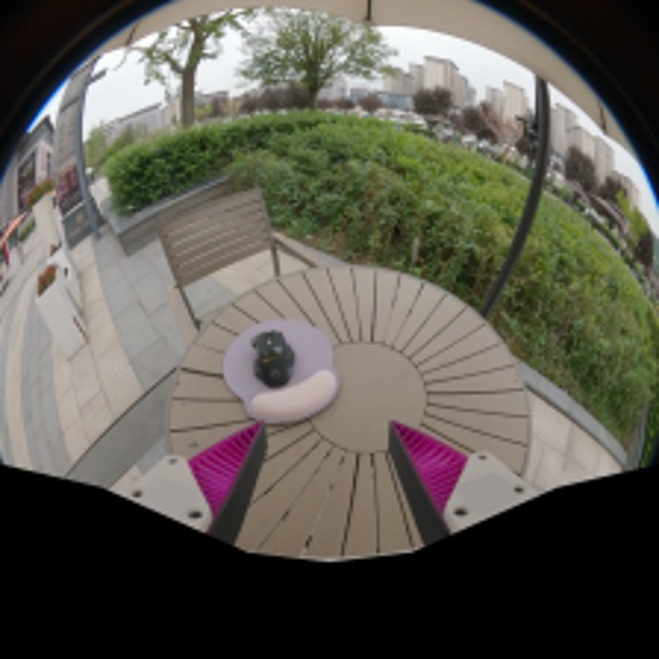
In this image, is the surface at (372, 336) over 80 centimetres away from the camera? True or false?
false
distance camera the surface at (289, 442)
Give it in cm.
42 centimetres
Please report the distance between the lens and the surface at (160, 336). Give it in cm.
147 centimetres
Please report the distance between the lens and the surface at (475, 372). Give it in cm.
53 centimetres
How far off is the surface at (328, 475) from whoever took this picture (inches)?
15 inches
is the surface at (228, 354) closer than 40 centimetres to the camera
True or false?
false
